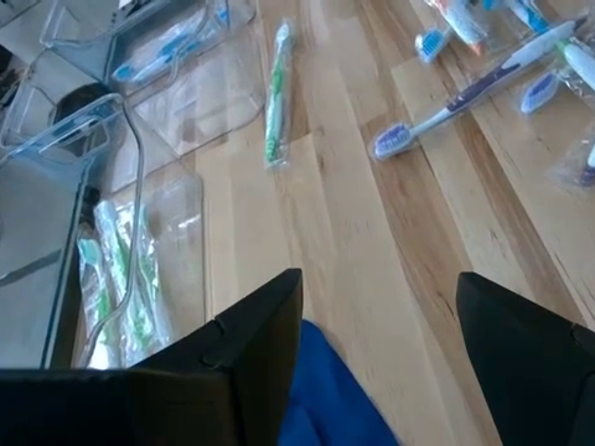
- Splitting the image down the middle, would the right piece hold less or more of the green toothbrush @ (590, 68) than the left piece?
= more
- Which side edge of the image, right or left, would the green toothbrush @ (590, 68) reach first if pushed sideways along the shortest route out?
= right
